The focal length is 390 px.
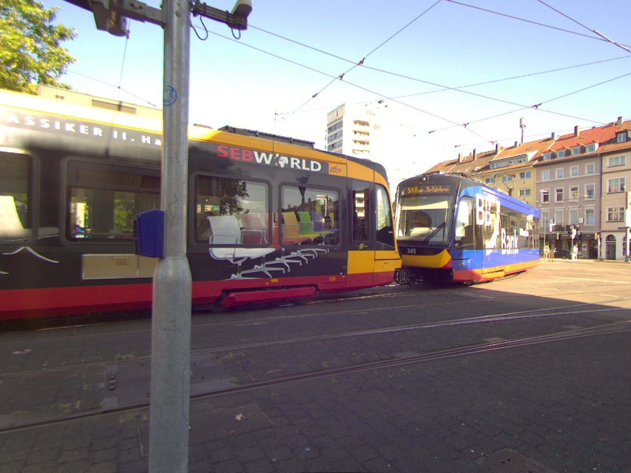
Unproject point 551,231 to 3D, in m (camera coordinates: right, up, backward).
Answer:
(35.99, 0.70, -56.76)

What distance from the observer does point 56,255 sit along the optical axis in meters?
5.79

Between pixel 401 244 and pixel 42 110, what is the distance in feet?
25.4

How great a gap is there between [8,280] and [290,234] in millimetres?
4396

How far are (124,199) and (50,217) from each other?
286 cm

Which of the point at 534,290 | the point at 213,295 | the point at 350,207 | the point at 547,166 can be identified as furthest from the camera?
the point at 547,166

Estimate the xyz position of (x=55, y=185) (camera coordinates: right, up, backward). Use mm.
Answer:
(-3710, 692, -5828)

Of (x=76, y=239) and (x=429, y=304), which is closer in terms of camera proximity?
(x=76, y=239)

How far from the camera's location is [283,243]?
25.8 ft

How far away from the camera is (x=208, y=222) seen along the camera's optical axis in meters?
7.07

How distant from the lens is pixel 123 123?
636cm

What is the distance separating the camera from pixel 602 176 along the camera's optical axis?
5196 cm

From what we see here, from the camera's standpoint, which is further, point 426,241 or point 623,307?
point 426,241

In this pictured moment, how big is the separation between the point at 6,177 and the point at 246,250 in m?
4.05

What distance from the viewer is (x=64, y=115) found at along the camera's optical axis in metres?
6.00

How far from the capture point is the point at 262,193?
1028cm

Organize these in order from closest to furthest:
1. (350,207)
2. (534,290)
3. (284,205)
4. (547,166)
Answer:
(284,205), (350,207), (534,290), (547,166)

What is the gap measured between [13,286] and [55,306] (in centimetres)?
57

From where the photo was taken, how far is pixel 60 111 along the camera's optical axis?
19.3 ft

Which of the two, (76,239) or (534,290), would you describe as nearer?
(76,239)

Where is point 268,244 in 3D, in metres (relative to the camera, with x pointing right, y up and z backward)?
(-0.90, -0.16, -7.64)

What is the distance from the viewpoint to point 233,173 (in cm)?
739

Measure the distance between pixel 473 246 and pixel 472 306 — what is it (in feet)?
13.4
